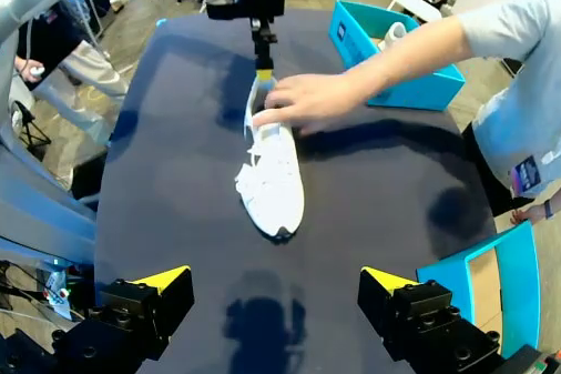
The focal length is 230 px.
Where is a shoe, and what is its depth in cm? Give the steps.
Pixel: (269, 188)
Edge pixels: (243, 164), (296, 154)
Span in pixels = √((296 − 243)² + (164 − 154)²) = 54 px
Physical span ≈ 9.3 cm
Distance = focal length × physical span / span in pixels = 230 × 9.3 / 54 = 39.6 cm
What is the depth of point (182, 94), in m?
0.526
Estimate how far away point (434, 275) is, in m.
0.328
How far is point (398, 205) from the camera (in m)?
0.439
